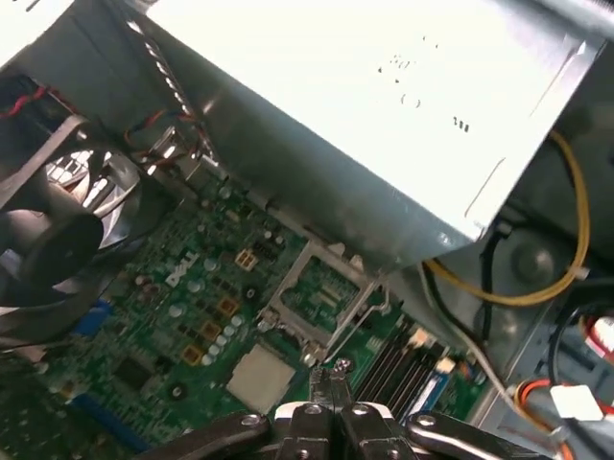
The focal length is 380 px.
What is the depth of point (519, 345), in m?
0.252
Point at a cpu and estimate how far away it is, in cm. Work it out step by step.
Location: (259, 376)
Endpoints: (244, 402), (279, 355)
Size in pixels = √((279 - 244)² + (402 - 355)²) = 59 px
Actual size ≈ 3.5 cm
Distance from the camera = focal length × actual size / size in pixels = 380 × 3.5 / 59 = 22.5 cm
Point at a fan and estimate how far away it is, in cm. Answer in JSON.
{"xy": [48, 239], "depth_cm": 14.0}
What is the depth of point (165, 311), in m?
0.244
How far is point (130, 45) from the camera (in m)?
0.151
